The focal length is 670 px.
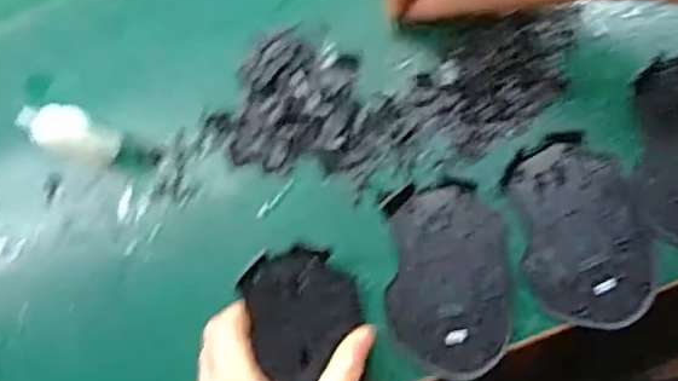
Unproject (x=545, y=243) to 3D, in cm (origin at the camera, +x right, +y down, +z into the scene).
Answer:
(12.3, 3.1, 38.8)

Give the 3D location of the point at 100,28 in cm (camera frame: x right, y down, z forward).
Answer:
(-14.3, -9.7, 46.0)

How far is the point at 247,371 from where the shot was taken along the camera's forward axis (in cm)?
35.3

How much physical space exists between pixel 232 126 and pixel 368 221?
10.0 cm

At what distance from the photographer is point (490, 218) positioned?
0.395 meters

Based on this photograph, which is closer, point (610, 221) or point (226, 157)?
point (610, 221)

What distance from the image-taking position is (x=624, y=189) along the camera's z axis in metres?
0.383

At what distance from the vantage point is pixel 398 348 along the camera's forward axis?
393mm

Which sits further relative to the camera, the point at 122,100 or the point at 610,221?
the point at 122,100

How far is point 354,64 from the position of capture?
420 millimetres

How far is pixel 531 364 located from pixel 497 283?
0.164 meters

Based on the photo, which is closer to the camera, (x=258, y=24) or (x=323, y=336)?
(x=323, y=336)

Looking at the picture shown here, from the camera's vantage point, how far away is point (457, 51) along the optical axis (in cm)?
40.8

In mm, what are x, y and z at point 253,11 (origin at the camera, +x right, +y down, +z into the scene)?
(-49, -106, 436)

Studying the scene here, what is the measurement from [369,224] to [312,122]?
0.226 ft

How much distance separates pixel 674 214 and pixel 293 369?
238mm

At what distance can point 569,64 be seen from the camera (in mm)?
394

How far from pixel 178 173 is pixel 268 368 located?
13.8 centimetres

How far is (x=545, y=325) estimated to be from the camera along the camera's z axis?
0.377 m

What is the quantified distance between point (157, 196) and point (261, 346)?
124 millimetres

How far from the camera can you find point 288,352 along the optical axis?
379mm
